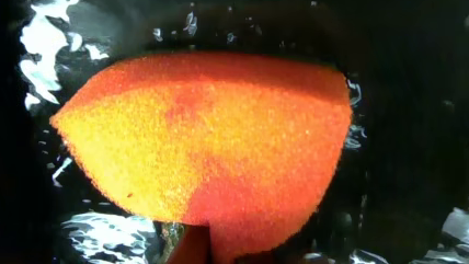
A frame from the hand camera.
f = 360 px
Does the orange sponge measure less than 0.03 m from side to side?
no
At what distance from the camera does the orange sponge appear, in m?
about 0.072 m
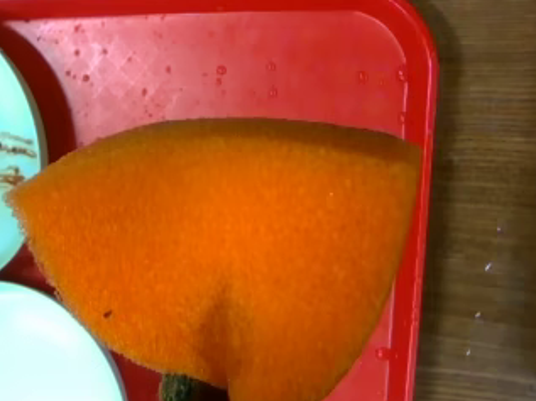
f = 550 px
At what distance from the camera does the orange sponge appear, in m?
about 0.077 m
